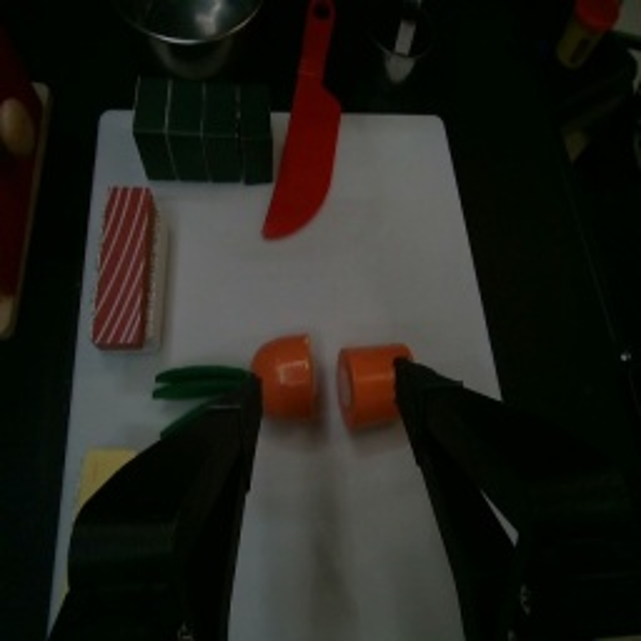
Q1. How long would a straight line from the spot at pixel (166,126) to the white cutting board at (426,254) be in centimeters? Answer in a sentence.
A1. They're about 18.9 cm apart.

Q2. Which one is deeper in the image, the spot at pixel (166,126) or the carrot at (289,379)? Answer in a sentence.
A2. The more distant is the spot at pixel (166,126).

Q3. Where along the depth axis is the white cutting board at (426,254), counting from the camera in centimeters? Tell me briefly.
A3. Close to 28.8 cm.

